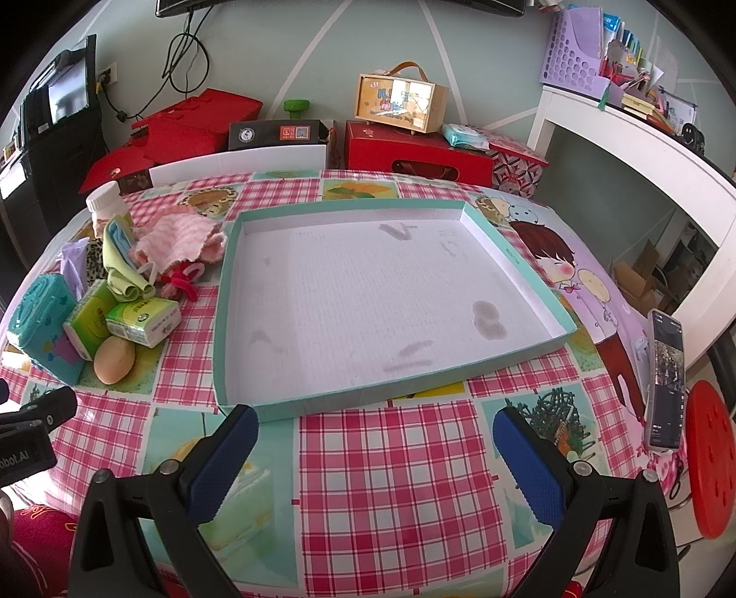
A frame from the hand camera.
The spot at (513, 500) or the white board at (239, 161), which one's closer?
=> the spot at (513, 500)
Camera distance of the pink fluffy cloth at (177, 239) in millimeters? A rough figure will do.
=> 243 mm
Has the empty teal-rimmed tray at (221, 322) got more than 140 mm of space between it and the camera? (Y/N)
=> Y
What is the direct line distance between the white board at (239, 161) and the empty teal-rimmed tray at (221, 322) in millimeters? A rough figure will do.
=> 430 mm
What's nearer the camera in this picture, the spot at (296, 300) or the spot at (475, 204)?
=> the spot at (296, 300)
